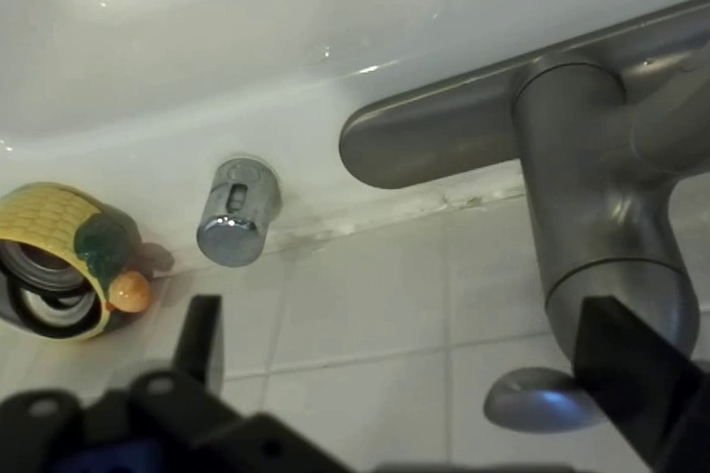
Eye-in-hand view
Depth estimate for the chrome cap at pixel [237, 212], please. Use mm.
389
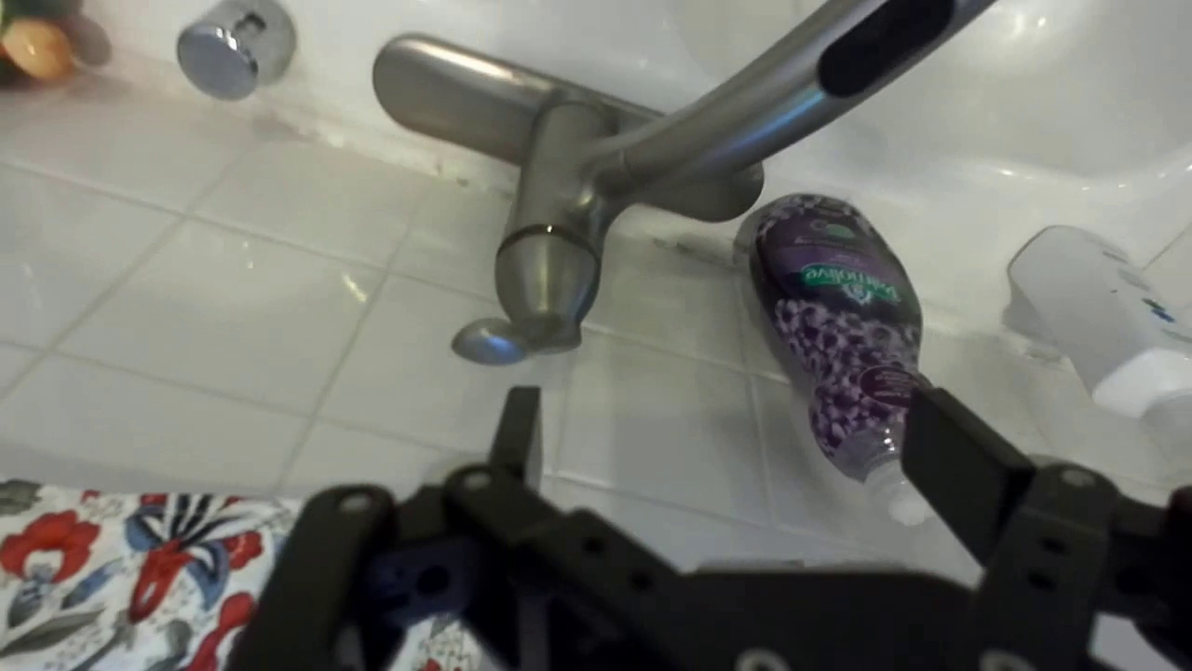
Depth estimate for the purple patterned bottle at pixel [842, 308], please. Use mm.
372
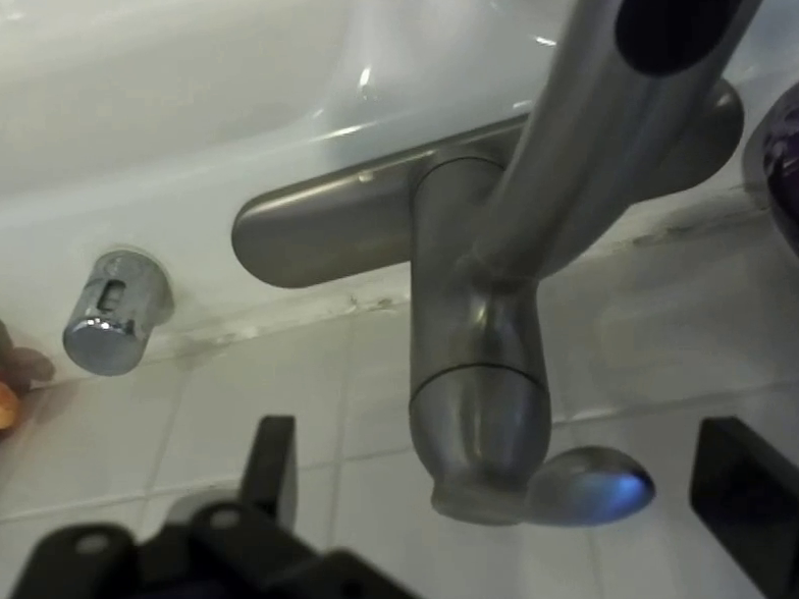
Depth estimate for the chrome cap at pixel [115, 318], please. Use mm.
382
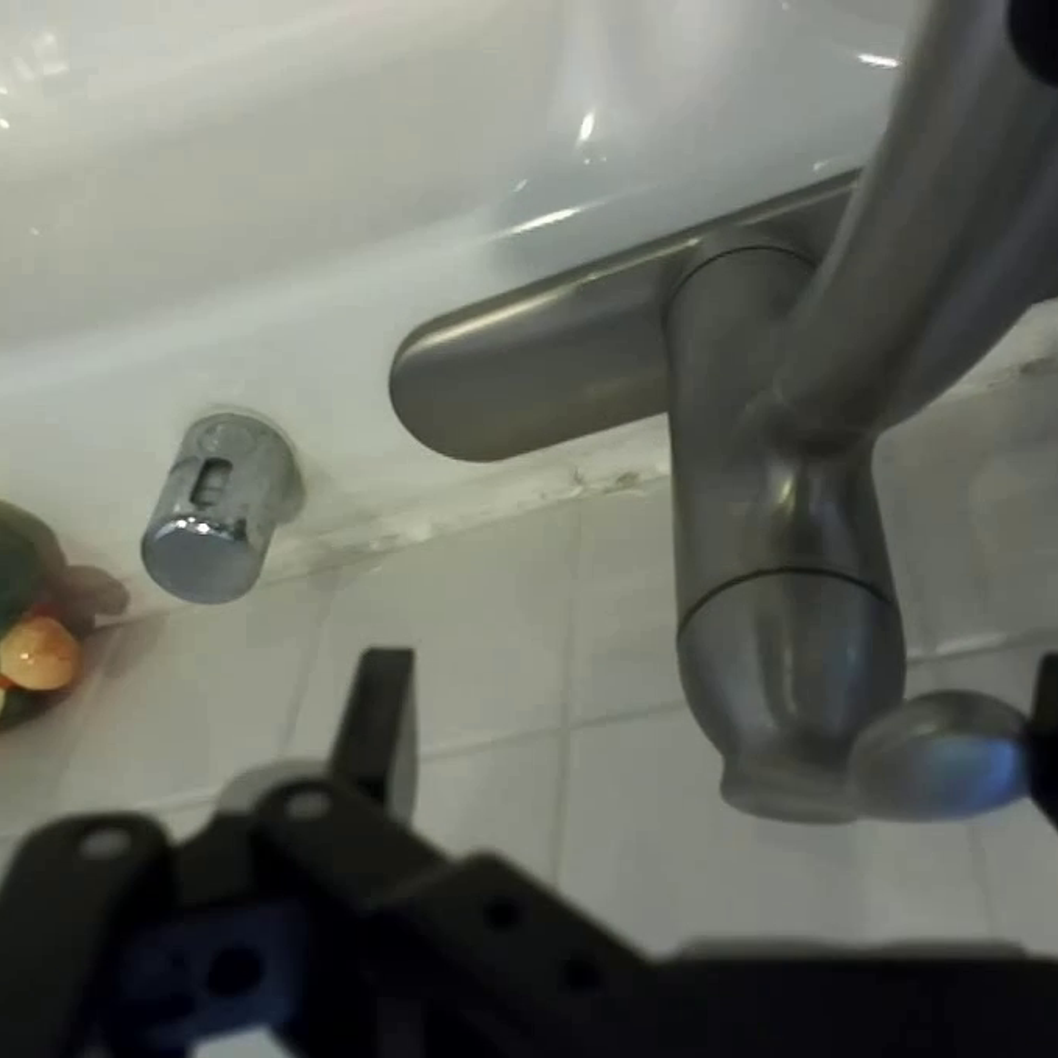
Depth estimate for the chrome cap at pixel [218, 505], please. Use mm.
389
